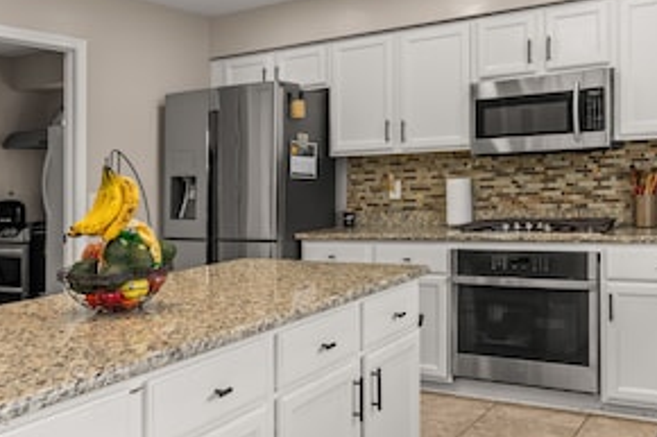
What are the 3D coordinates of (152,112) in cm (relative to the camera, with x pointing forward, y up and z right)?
(495, 71, -117)

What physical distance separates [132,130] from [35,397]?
375 cm

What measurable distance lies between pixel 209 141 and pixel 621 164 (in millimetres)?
2463

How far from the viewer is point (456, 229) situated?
4.31 meters

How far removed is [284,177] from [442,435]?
5.89 feet

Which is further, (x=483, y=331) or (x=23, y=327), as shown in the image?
(x=483, y=331)

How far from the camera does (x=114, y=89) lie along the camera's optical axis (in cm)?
468

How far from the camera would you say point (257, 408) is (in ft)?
6.16

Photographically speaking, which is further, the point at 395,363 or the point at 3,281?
the point at 3,281

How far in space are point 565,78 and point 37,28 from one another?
2949 mm

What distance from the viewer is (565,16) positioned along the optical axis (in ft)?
13.1

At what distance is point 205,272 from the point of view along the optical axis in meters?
2.71

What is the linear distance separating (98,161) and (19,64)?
9.05 ft

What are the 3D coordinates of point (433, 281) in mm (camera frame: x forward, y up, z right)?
(4171, -338, 573)

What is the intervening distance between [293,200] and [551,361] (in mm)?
1752

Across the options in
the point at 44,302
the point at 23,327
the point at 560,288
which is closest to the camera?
the point at 23,327

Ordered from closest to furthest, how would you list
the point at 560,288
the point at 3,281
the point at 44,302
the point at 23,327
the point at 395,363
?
the point at 23,327, the point at 44,302, the point at 395,363, the point at 560,288, the point at 3,281

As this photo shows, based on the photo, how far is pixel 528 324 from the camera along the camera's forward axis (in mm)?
3914

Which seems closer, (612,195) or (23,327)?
(23,327)

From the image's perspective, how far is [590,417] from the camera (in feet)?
12.4

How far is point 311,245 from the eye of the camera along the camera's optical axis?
4.64m

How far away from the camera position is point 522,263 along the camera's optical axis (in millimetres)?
3884

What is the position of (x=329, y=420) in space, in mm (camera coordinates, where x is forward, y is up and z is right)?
(2203, -570, 2)
